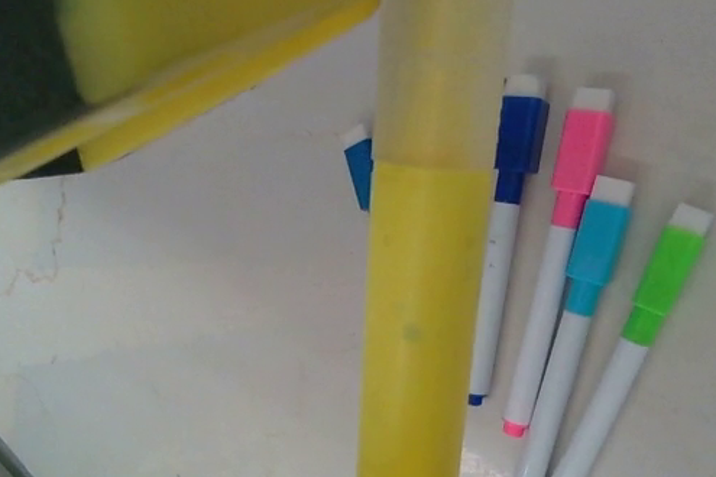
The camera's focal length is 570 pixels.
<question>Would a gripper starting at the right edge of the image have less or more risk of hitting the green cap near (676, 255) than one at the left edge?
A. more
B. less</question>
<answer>A</answer>
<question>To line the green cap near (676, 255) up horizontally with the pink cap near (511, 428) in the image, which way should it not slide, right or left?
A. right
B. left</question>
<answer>A</answer>
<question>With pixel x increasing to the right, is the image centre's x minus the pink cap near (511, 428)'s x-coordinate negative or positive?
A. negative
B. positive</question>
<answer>A</answer>
